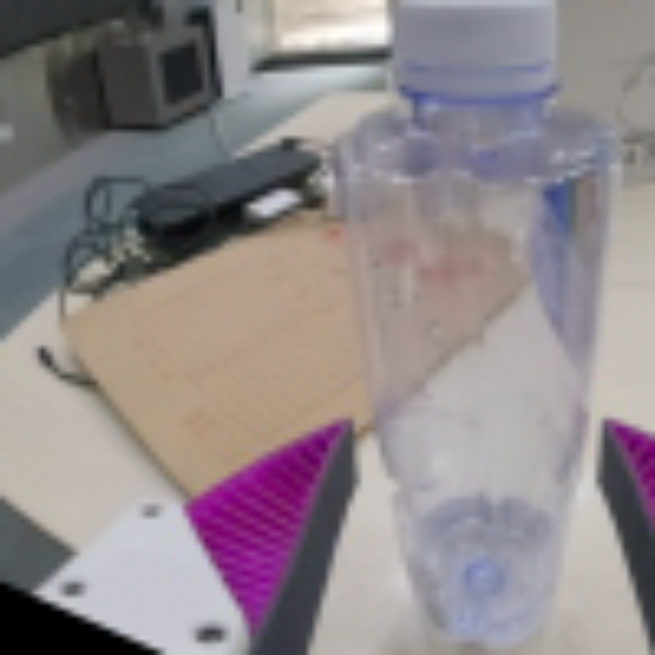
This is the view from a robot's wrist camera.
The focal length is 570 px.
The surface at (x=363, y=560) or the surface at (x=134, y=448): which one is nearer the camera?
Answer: The surface at (x=363, y=560).
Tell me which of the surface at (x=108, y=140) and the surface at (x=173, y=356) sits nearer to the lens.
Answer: The surface at (x=173, y=356).
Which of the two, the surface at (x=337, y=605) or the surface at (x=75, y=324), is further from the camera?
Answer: The surface at (x=75, y=324).
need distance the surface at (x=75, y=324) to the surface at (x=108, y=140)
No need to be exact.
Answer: About 3888 millimeters.
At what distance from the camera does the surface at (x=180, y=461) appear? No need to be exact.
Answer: About 305 millimeters.
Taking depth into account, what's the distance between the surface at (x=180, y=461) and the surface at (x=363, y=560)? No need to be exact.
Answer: About 113 millimeters.
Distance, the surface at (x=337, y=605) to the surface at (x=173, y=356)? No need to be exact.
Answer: About 209 millimeters.
